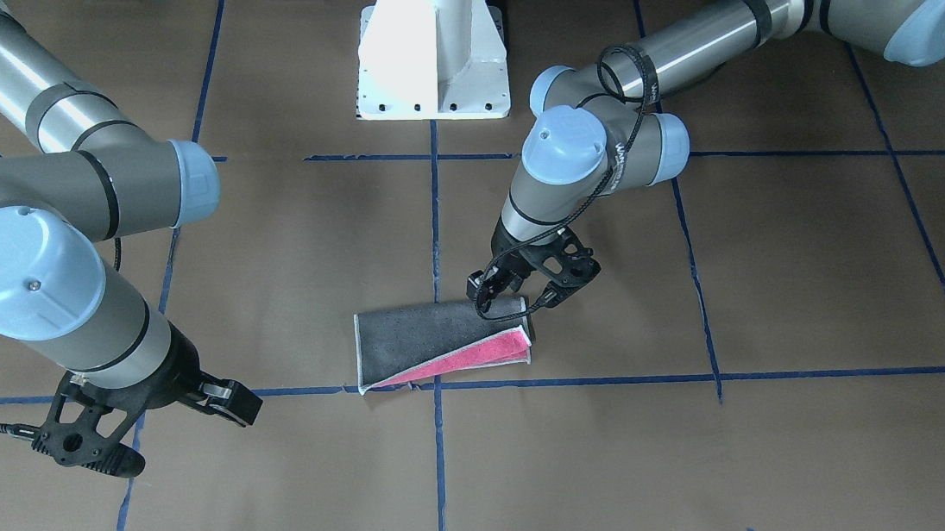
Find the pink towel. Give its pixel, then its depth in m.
(399, 345), 0.850 m
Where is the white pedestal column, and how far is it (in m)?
(418, 59), 1.005 m
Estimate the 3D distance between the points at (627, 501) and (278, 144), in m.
0.781
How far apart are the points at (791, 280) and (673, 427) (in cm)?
32.1
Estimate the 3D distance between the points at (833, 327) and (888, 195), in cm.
29.7
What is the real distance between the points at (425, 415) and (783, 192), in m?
0.706
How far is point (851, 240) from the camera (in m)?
0.967
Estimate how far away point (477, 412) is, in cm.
81.5
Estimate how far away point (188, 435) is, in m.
0.789
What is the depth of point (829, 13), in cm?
74.6
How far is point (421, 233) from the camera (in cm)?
93.2
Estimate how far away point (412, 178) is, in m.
0.972
